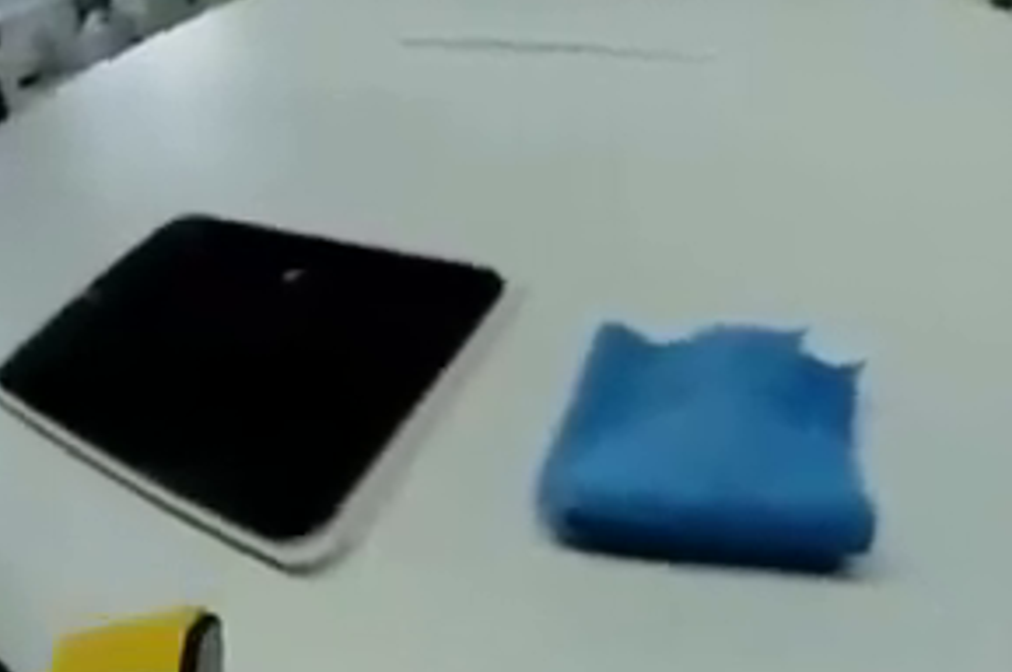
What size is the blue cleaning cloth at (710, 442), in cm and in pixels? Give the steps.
Physical span ≈ 9.8 cm
Opposite edges: (558, 430), (855, 454)
Span in the image = √((855 − 558)² + (454 − 430)²) = 298 px
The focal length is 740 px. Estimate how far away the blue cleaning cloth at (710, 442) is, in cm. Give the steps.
Distance = focal length × physical span ÷ span in the image = 740 × 9.8 ÷ 298 = 24.3 cm
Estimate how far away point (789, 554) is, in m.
0.203
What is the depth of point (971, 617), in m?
0.184
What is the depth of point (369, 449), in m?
0.240
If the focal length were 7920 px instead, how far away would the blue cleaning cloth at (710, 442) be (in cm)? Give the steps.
Distance = focal length × physical span ÷ span in the image = 7920 × 9.8 ÷ 298 = 260.5 cm
